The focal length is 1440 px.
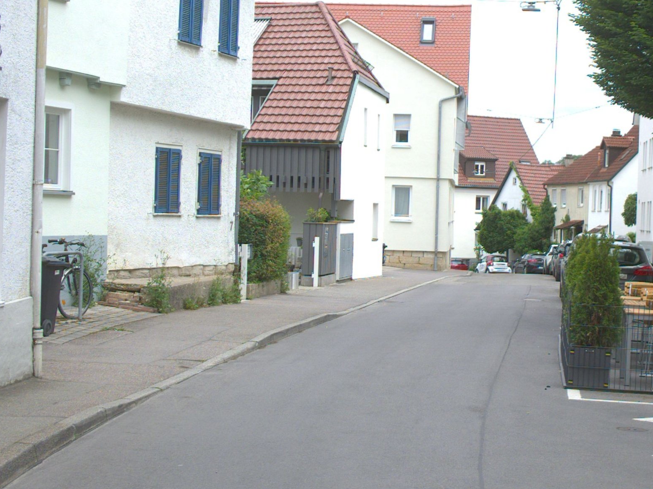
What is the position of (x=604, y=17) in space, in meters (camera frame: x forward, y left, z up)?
(23.46, -4.55, 3.69)

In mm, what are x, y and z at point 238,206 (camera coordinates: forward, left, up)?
(25899, 1584, 682)

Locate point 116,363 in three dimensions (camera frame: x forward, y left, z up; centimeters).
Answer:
(1509, 219, -124)

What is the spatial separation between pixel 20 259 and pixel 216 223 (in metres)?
12.9

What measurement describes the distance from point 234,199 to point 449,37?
1612 inches

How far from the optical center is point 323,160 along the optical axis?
1534 inches

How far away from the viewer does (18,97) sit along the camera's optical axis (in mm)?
11819

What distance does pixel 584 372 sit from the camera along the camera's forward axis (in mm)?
13919

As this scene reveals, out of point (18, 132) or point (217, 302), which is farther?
point (217, 302)

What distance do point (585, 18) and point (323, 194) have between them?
61.2 feet

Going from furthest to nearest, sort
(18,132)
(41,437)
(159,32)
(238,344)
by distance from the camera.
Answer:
(159,32) > (238,344) > (18,132) > (41,437)

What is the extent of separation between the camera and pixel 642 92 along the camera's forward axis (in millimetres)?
22377

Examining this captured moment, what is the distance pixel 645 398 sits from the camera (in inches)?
541

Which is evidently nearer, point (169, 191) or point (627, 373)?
point (627, 373)

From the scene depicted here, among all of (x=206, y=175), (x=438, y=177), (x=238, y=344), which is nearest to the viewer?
(x=238, y=344)

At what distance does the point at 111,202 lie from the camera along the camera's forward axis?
844 inches

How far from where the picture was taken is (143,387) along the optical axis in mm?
13046

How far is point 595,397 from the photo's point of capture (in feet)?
44.8

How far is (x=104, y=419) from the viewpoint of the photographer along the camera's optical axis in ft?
34.4

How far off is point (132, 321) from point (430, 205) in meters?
40.1

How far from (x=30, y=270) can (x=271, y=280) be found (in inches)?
659

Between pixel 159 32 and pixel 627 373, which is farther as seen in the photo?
pixel 159 32

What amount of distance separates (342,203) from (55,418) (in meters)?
30.8
